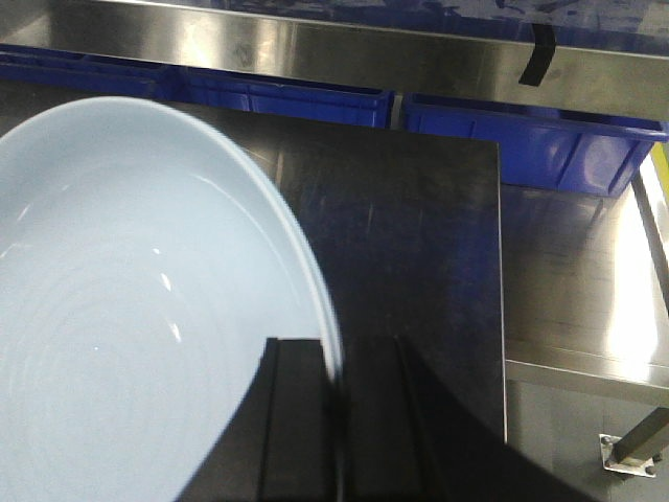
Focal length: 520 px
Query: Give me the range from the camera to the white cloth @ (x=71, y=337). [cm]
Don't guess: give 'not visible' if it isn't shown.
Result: not visible
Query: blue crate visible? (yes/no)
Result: Yes.
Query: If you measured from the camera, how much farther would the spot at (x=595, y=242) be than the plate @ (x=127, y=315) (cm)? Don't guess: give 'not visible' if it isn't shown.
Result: 82.4
